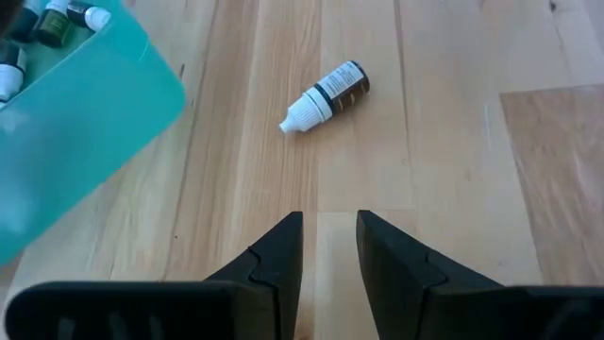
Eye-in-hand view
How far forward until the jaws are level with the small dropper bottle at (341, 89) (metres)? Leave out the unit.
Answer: 0.055
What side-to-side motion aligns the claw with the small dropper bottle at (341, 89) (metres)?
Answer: 0.007 to the right
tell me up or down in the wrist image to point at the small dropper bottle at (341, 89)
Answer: up
